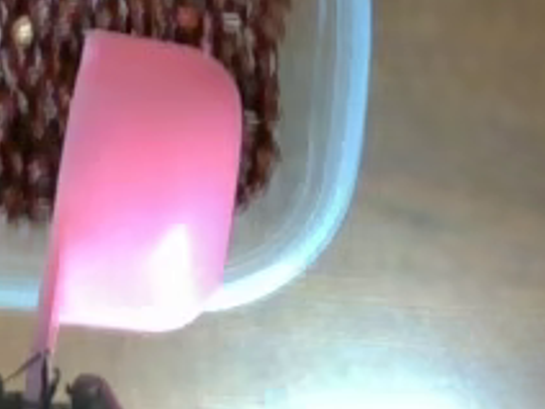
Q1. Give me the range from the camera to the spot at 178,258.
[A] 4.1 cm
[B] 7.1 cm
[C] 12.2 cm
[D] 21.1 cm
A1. C

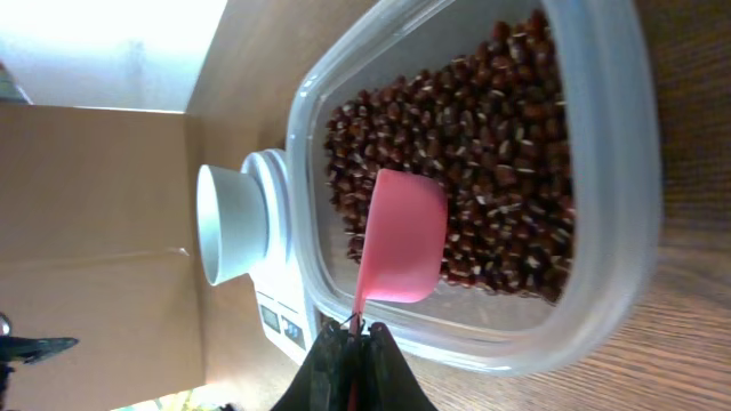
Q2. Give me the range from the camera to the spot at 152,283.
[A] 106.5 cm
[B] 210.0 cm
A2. A

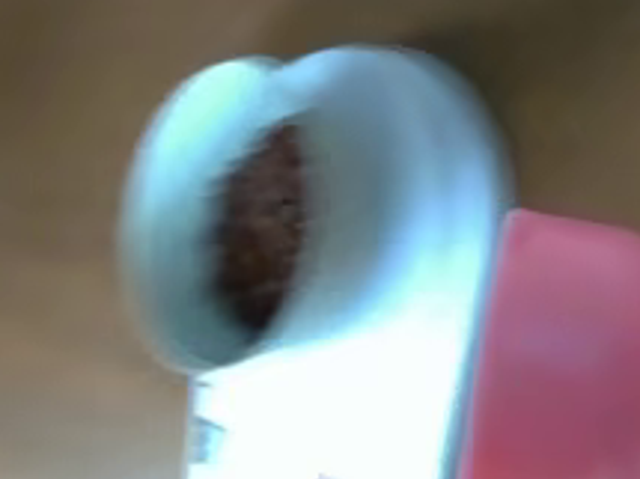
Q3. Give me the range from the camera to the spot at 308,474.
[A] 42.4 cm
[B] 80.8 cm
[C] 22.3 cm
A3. A

